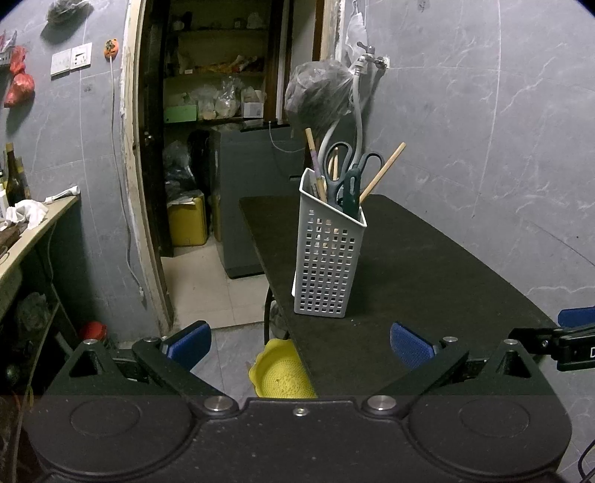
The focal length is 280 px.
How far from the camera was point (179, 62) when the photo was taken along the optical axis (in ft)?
5.264

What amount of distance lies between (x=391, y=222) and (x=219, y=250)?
135.6 centimetres

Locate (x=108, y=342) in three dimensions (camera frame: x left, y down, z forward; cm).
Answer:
(84.0, 38.3, 96.0)

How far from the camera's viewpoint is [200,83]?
178.4 cm

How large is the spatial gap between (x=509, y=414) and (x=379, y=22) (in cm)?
113.6

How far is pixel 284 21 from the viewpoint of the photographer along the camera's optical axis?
1563mm

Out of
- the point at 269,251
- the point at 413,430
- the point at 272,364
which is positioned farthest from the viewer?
the point at 272,364

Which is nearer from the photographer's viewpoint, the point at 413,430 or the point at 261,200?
the point at 413,430

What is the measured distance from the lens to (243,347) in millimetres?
1214

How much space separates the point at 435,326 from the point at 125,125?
1049 mm

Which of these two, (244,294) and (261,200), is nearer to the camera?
(261,200)

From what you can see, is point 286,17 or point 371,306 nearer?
point 371,306

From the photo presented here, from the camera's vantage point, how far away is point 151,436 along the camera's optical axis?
0.041 meters

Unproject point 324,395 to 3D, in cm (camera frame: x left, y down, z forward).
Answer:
(-2.5, 15.1, 27.4)

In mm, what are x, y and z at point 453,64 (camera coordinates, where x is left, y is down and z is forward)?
(-389, -490, 512)

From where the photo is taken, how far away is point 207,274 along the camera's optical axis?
167.4cm

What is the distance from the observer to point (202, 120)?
188.1 centimetres

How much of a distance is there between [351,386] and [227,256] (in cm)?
137.9

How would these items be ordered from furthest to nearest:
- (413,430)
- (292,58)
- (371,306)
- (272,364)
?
(292,58)
(272,364)
(371,306)
(413,430)

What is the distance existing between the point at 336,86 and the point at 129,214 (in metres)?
0.860

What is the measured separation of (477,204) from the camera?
21.88 inches

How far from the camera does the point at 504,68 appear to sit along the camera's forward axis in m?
0.380

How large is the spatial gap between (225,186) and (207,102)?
105.7cm
